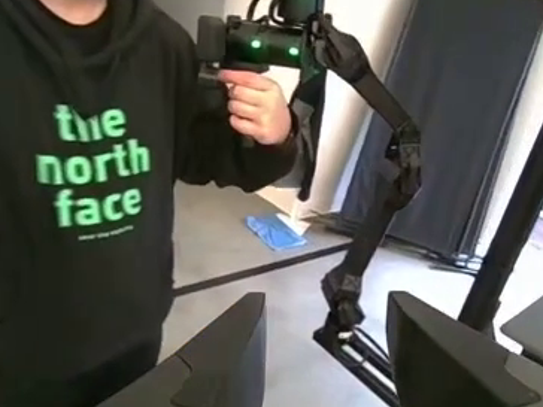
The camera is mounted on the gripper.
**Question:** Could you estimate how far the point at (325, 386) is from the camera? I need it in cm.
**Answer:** 211.7 cm

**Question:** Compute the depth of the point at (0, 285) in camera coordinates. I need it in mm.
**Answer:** 643 mm

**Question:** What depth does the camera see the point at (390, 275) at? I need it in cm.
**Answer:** 320.3 cm

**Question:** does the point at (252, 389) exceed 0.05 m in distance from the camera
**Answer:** yes

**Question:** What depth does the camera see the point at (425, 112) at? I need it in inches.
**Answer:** 120.5 in

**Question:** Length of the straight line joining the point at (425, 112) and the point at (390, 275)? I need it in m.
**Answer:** 1.077 m

